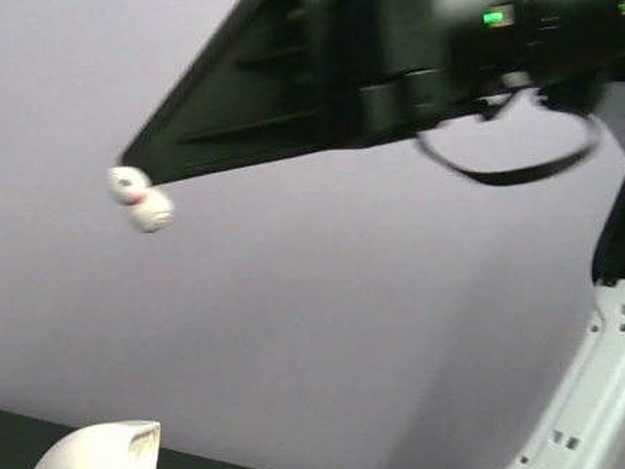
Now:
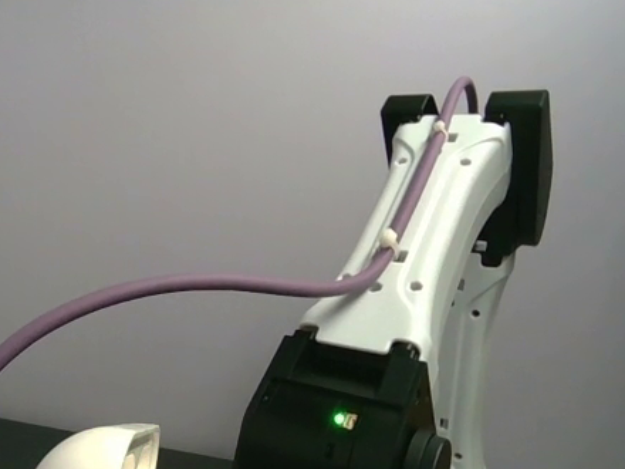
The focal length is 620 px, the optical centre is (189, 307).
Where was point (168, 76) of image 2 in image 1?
[190, 19]
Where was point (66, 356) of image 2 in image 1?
[50, 336]
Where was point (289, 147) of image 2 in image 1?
hidden
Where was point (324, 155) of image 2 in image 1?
hidden
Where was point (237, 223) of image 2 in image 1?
[260, 198]
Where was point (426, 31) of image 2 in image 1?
out of view
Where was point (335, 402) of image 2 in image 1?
moved
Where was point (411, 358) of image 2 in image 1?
moved
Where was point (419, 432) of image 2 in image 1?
moved
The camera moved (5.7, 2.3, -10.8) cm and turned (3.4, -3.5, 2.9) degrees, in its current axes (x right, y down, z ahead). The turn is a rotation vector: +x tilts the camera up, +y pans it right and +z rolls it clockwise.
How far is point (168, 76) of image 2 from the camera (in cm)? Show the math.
Same point in image 1: (190, 19)
Lens distortion: small
Without the rotation = (190, 19) rotated by (-3.4, 3.5, -2.9) degrees = (214, 62)
Parallax in x = 214 - 168 = 46 px
Pixels from centre = 214 - 189 = 25 px
Depth = (focal length * move right - pixels from centre * move ahead) / parallax = (620 * 5.7 - 25 * (-10.8)) / 46 = (3534 - (-270)) / 46 = 3804 / 46 = 82.7 cm
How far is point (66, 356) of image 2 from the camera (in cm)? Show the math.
Same point in image 1: (50, 336)
Lens distortion: small
Without the rotation = (50, 336) rotated by (-3.4, 3.5, -2.9) degrees = (91, 378)
Parallax in x = 91 - 66 = 25 px
Pixels from centre = 91 - 189 = -98 px
Depth = (focal length * move right - pixels from centre * move ahead) / parallax = (620 * 5.7 - (-98) * (-10.8)) / 25 = (3534 - 1058.4) / 25 = 2475.6 / 25 = 99.0 cm
